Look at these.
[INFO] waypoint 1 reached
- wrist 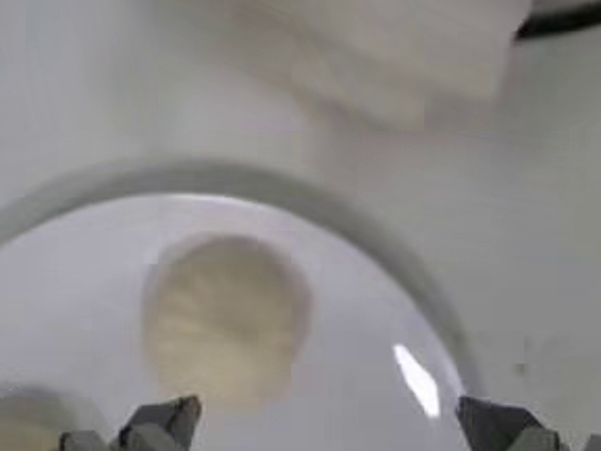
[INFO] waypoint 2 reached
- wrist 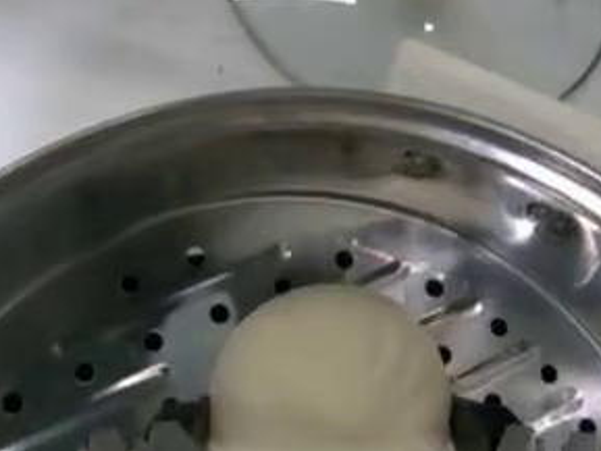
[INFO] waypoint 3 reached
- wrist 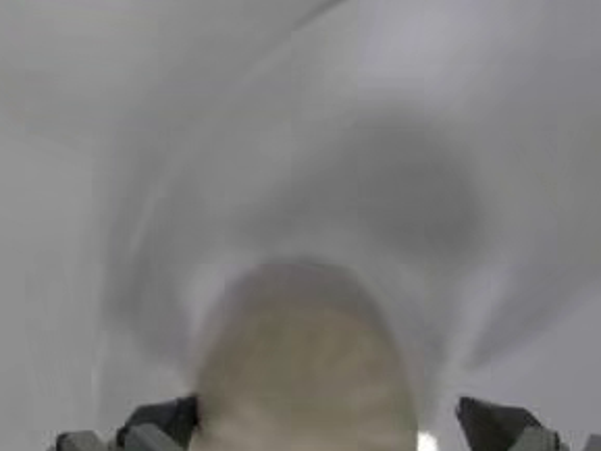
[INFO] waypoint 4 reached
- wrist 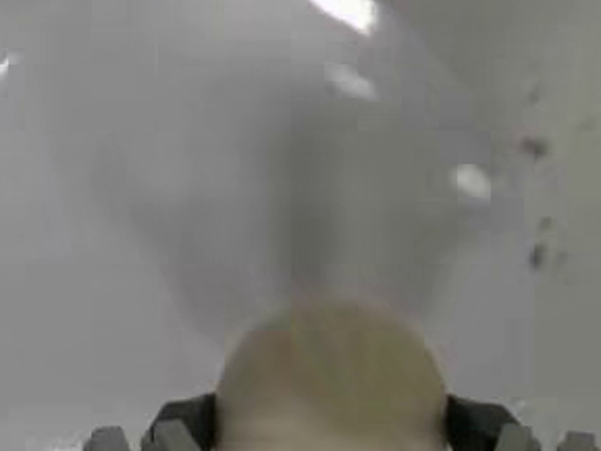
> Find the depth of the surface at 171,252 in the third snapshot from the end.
approx. 0.241m
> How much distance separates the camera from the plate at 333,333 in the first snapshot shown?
approx. 0.349m
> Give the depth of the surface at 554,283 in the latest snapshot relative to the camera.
approx. 0.330m
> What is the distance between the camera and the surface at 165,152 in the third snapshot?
approx. 0.256m
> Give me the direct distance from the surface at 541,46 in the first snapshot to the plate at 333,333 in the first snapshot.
approx. 0.210m
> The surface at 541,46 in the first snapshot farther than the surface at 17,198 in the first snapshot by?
approx. 0.063m
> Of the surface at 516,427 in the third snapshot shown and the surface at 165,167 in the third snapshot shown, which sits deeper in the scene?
the surface at 165,167 in the third snapshot shown
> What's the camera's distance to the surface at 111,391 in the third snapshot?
approx. 0.235m
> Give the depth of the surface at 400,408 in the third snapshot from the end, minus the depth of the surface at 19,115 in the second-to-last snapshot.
-0.035m
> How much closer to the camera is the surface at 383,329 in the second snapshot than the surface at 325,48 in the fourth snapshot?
0.079m
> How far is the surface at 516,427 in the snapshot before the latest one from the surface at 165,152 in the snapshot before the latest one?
approx. 0.154m
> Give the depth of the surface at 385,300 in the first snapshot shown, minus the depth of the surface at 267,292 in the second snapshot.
0.103m
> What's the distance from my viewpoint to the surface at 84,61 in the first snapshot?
approx. 0.355m
